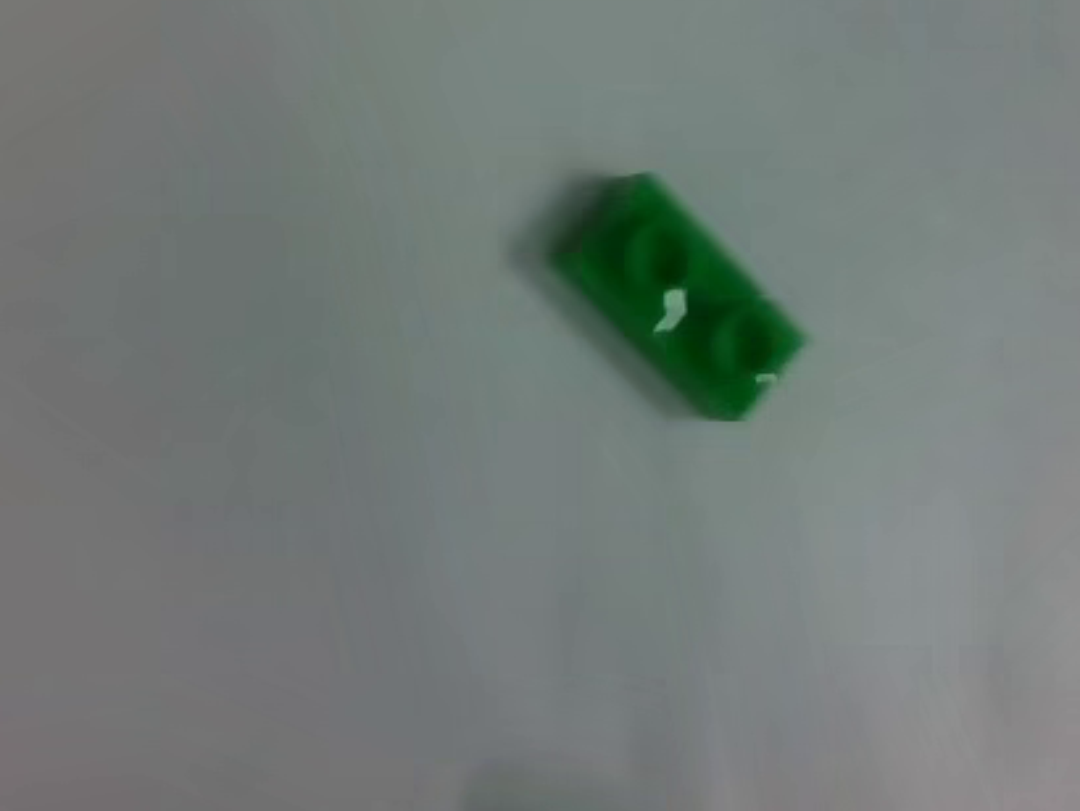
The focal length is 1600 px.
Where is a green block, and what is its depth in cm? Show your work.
Location: (646, 267)
Endpoints: (593, 211), (768, 386)
Size in the image = √((768 − 593)² + (386 − 211)²) = 247 px
Real size ≈ 3.2 cm
Distance from the camera = focal length × real size / size in the image = 1600 × 3.2 / 247 = 20.7 cm
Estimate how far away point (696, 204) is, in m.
0.211
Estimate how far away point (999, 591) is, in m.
0.226
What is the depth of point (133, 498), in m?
0.190
